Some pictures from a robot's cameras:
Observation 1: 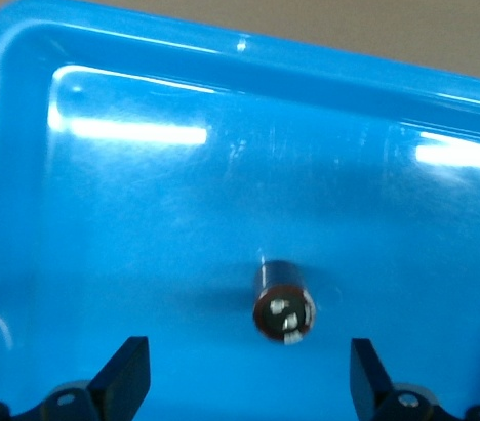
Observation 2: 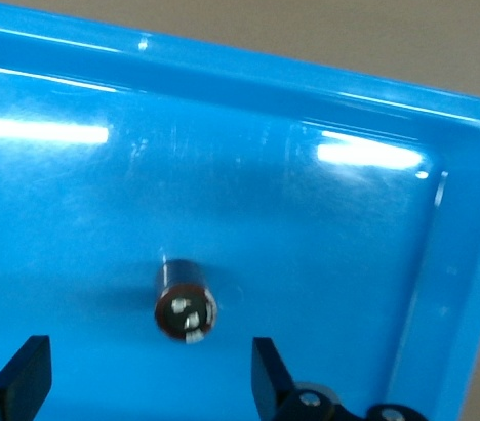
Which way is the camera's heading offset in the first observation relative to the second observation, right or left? left
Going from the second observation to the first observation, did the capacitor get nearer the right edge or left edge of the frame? right edge
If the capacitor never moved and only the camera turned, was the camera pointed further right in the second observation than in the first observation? yes
